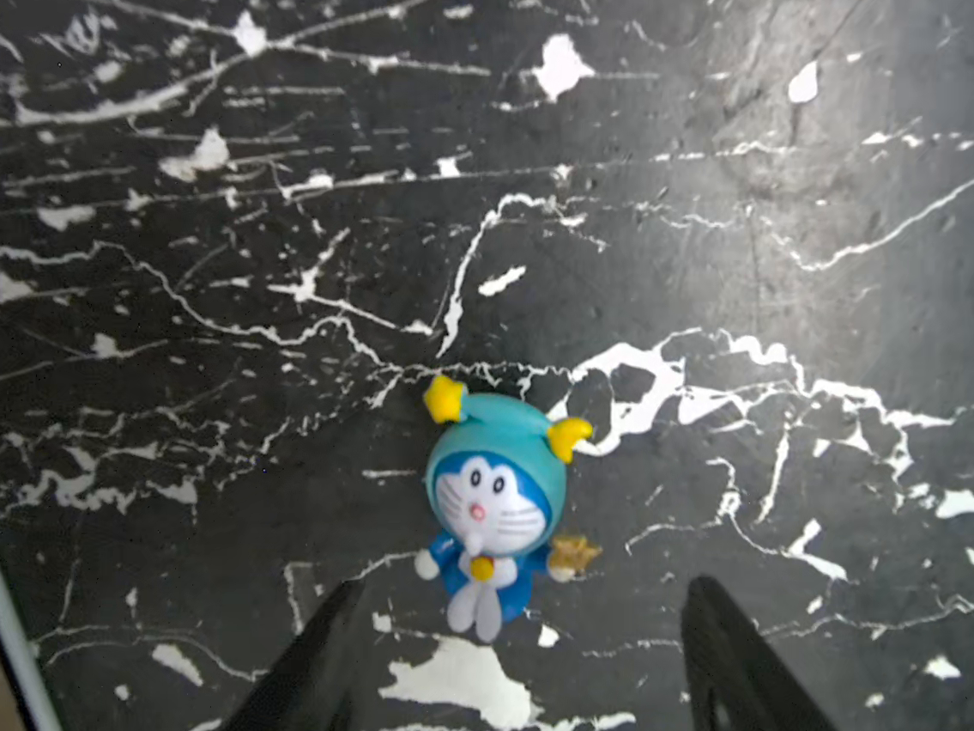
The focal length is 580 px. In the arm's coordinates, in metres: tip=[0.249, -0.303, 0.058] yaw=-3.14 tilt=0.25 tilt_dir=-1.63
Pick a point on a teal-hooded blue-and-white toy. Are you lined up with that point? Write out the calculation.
Teal-hooded blue-and-white toy: at (495, 505)
Spot straight below the gripper: (533, 535)
Error right in the picture ~ -0.008 m
Error up in the picture ~ 0.007 m
Picture right, in the arm's axes = (cos(yaw), sin(yaw)) = (cos(-3.14), sin(-3.14)) = (-1.000, -0.002)
Picture up, in the arm's axes = (-sin(yaw), cos(yaw)) = (0.002, -1.000)
Move = error right * picture right + error up * picture up = -0.008 * (-1.000, -0.002) + 0.007 * (0.002, -1.000) = (0.008, -0.007) m
Target = tip + move = (0.249, -0.303) + (0.008, -0.007) = (0.257, -0.310) m
Length of the move = sqrt(0.008**2 + (-0.007)**2) = 0.011 m
Lined up (within 0.02 m)? 0.011 < 0.02, so yes
